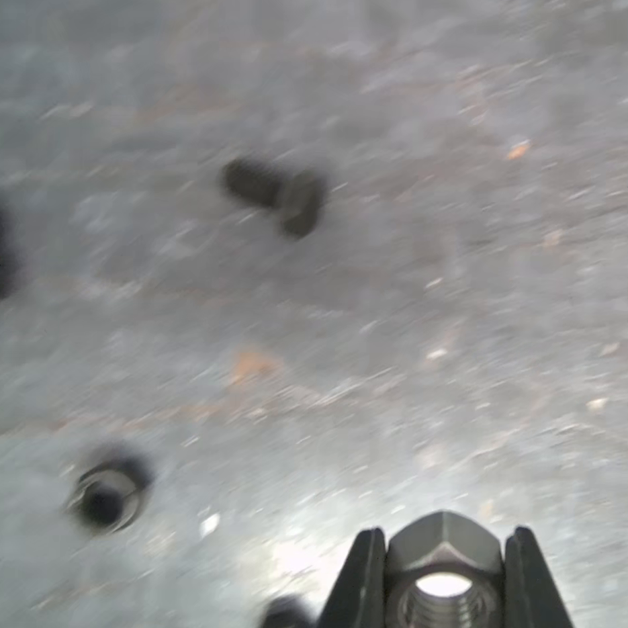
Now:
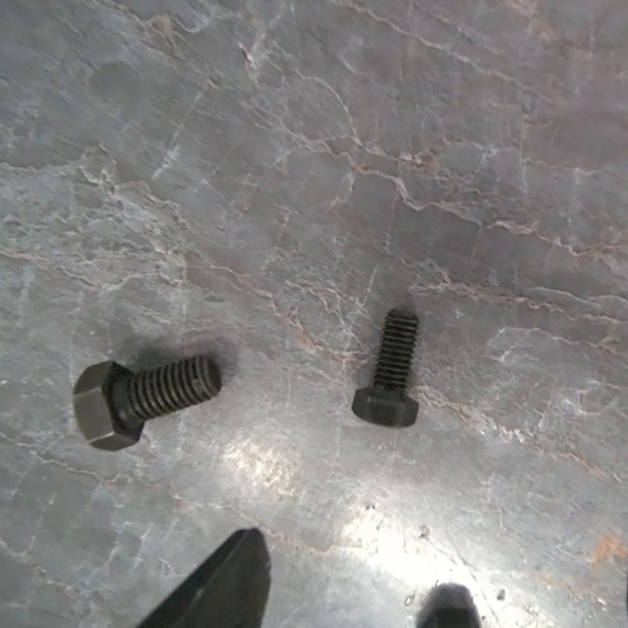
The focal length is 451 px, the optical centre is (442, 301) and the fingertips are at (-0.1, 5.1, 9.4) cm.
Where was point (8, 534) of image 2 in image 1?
out of view
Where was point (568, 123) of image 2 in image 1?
[95, 13]
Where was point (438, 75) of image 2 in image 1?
out of view
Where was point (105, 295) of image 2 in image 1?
out of view
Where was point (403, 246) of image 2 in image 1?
out of view
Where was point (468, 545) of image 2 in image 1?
[112, 400]
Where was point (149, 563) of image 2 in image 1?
out of view
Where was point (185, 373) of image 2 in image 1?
out of view
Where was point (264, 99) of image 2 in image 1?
out of view
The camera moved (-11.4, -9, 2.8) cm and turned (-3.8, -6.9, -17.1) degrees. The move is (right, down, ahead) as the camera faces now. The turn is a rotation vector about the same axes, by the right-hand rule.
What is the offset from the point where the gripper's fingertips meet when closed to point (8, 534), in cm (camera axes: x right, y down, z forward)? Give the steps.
Match in image 1: out of view, so can't triangulate
Depth by eye ~ 14.7 cm
Right of the camera ~ -14.2 cm
Down from the camera ~ 7.1 cm
Offset = (right, down, depth) - fingertips = (-14.2, 7.1, 14.7) - (-0.1, 5.1, 9.4) = (-14.1, 2.0, 5.3) cm
Between the fingers? no
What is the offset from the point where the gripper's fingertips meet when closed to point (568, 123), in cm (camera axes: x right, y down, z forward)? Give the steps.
Match in image 1: (95, 13)
Lens distortion: small
With the camera's turn undone = (95, 13) rotated by (3.8, 6.9, 17.1) degrees = (258, -90)
Disparity in x = 258 - 568 = -310 px
Pixels from centre = 258 - 442 = -184 px
Depth = (focal length * move right - pixels from centre * move ahead) / disparity = (451 * (-11.4) - (-184) * 2.8) / (-310) = (-5141.4 - (-515.2)) / (-310) = -4626.2 / (-310) = 14.9 cm
Right of the camera ~ 4.2 cm
Down from the camera ~ -5.5 cm
Offset = (right, down, depth) - fingertips = (4.2, -5.5, 14.9) - (-0.1, 5.1, 9.4) = (4.3, -10.6, 5.5) cm
Between the fingers? no
